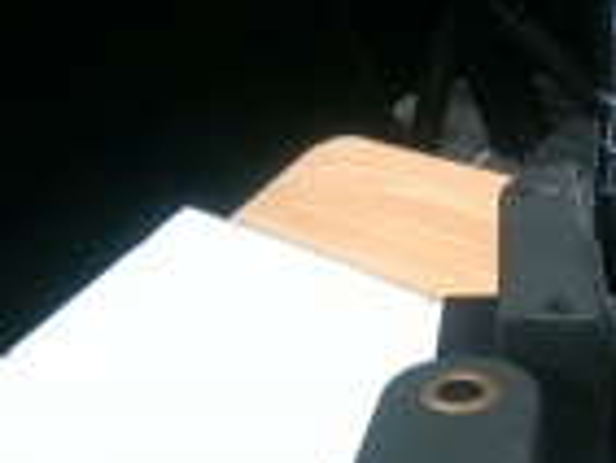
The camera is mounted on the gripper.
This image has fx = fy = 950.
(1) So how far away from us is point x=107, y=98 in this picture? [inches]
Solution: 43.4
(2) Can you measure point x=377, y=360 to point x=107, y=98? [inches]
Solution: 29.9
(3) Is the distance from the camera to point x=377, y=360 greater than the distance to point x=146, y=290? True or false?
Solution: false
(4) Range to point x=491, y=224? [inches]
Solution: 18.7
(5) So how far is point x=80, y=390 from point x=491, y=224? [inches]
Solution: 8.2
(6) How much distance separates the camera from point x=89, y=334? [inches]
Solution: 20.0
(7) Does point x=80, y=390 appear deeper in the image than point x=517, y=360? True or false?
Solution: true
